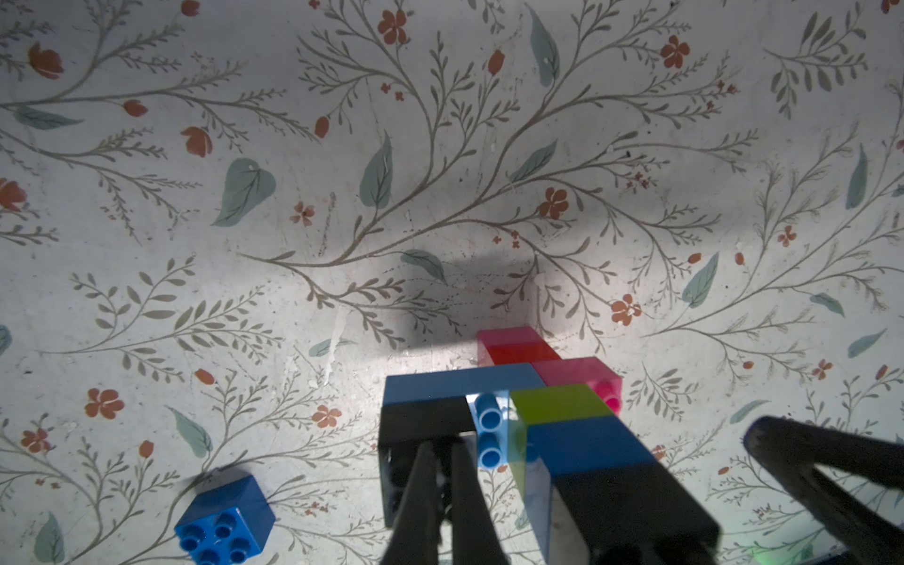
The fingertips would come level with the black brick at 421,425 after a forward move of 0.007 m.
